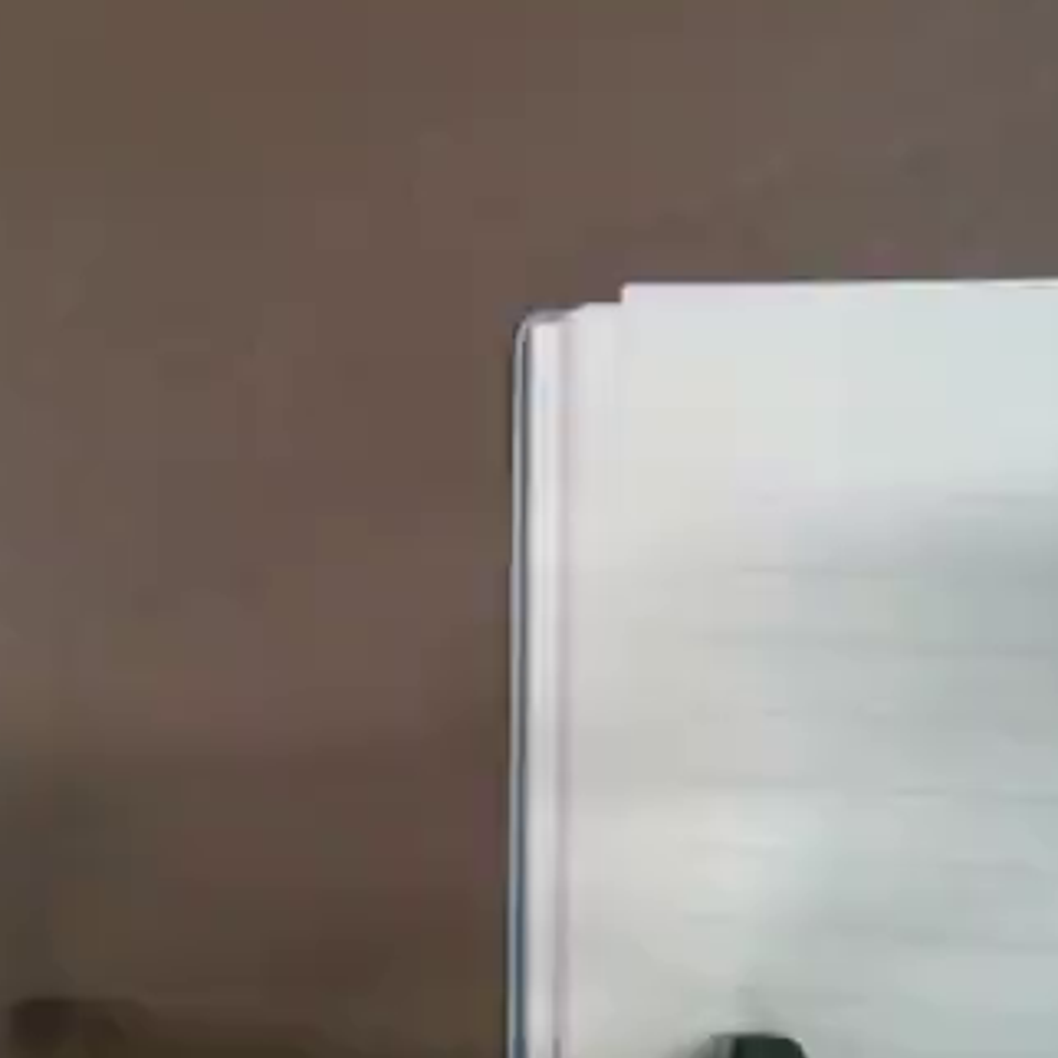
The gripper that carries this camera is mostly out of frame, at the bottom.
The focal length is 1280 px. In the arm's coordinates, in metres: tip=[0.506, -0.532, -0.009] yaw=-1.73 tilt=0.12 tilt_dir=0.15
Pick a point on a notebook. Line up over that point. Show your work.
Notebook: pixel (993, 642)
Spot straight below the gripper: (358, 1049)
Offset right in the image ≈ 0.071 m
Offset up in the image ≈ 0.050 m
Image right, in the arm's axes = (cos(yaw), sin(yaw)) = (cos(-1.73), sin(-1.73)) = (-0.159, -0.987)
Image up, in the arm's axes = (-sin(yaw), cos(yaw)) = (0.987, -0.159)
Move = offset right * image right + offset up * image up = 0.071 * (-0.159, -0.987) + 0.050 * (0.987, -0.159) = (0.038, -0.078) m
Target = tip + move = (0.506, -0.532) + (0.038, -0.078) = (0.544, -0.610) m
Distance to move = sqrt(0.038^2 + (-0.078)^2) = 0.087 m
Lined up to begin with (within 0.02 m)? 0.087 >= 0.02, so no
